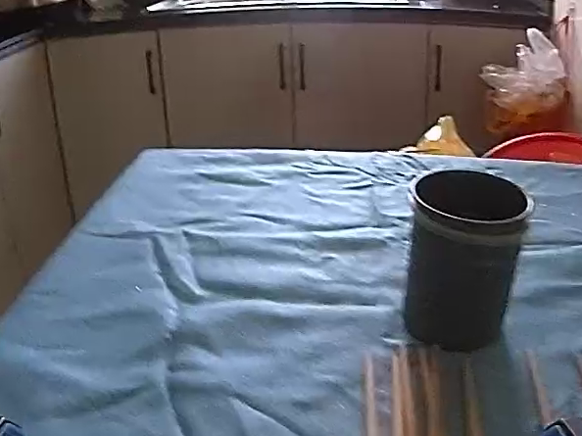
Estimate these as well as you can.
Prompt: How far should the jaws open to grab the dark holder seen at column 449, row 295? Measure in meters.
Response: I'd estimate 0.069 meters.

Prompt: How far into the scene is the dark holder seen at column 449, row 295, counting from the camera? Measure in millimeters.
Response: 376 millimeters, roughly.

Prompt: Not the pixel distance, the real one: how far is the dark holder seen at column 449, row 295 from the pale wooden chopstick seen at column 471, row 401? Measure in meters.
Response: They're about 0.070 meters apart.

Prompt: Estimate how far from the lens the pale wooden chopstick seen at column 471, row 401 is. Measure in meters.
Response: Maybe 0.347 meters.

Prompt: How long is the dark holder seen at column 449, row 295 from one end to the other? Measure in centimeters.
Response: Approximately 12.5 centimeters.

